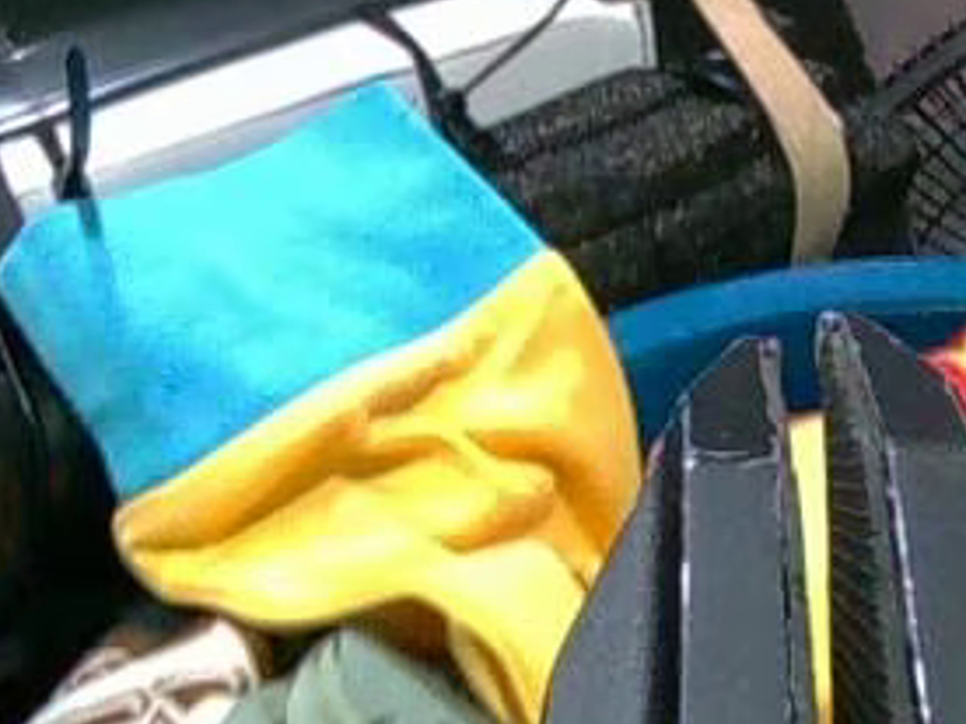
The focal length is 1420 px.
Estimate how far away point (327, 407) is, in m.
0.250
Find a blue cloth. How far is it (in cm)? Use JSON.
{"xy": [183, 306], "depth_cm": 25.4}
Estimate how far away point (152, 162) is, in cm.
28.0
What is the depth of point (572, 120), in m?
0.329
